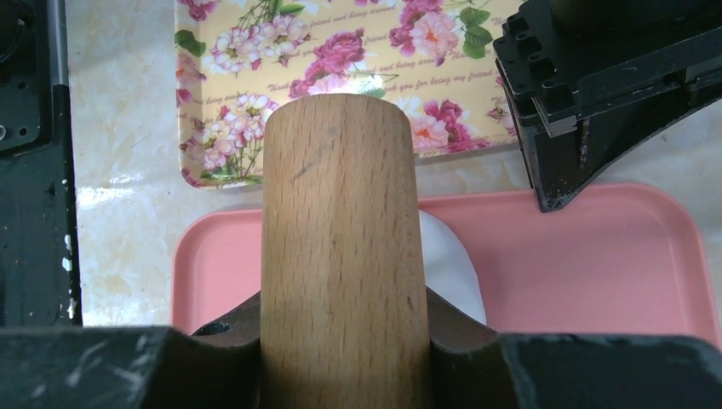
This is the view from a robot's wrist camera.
Q1. What's the camera depth reading for the dough at [450, 265]?
A1. Depth: 21.2 centimetres.

Q2. Find the depth of the pin at [340, 239].
A2. 6.8 centimetres from the camera.

Q3. What's the z-distance of point [658, 231] from the camera?
A3. It's roughly 20.6 centimetres from the lens.

Q4. Give me the range from the camera to point [512, 288].
A4. Around 21.4 centimetres.

Q5. Estimate the camera's range to point [8, 197].
A5. About 28.2 centimetres.

Q6. Can you estimate how far the pin at [340, 239] is from the dough at [450, 265]?
A6. About 15.6 centimetres apart.

Q7. how far away is point [586, 189] from the camera in this shot
A7. Its depth is about 21.4 centimetres.

Q8. Please report how much more distance separates the camera from point [193, 263] than from point [364, 156].
A8. Something like 17.4 centimetres.

